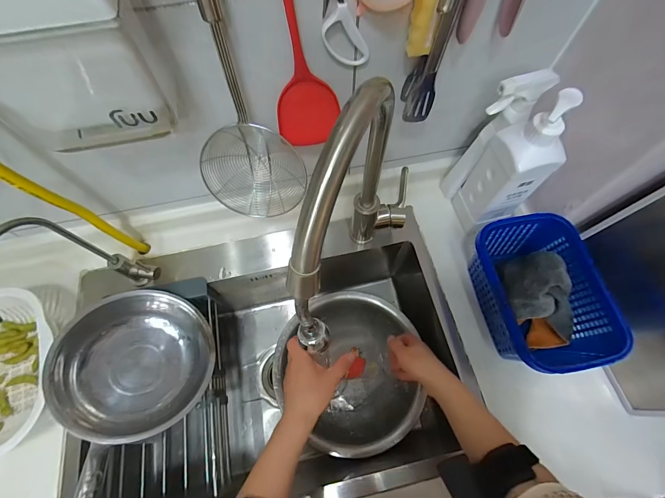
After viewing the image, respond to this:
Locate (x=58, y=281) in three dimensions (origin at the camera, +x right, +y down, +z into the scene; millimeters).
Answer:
(-524, 62, 613)

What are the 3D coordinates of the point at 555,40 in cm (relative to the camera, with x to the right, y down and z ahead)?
(31.3, -29.3, 45.0)

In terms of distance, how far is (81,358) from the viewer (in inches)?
19.59

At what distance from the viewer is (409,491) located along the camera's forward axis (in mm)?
521

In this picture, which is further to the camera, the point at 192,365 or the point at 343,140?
the point at 192,365

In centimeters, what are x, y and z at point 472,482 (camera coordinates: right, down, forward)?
(14.9, 24.8, 34.1)

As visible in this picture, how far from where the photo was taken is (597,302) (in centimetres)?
46.8

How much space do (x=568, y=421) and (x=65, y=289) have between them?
0.889m

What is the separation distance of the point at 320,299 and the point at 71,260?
0.500 m

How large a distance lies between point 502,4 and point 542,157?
20.0 centimetres

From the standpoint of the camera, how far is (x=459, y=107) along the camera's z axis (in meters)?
0.518

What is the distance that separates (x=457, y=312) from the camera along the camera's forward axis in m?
0.579

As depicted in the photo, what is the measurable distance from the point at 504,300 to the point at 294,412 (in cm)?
32.7

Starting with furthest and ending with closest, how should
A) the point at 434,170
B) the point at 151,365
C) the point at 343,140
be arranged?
the point at 434,170 > the point at 151,365 > the point at 343,140

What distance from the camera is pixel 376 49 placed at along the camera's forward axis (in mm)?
390

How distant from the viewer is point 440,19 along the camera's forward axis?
0.348 m

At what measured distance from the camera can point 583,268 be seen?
0.484m

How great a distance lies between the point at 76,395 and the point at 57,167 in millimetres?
339

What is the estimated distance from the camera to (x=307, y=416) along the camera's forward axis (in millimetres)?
405

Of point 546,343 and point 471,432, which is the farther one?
point 546,343

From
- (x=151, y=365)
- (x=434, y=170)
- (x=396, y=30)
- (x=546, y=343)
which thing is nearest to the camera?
(x=396, y=30)

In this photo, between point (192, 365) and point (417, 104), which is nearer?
point (417, 104)

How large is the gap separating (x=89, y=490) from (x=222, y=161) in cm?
50.7
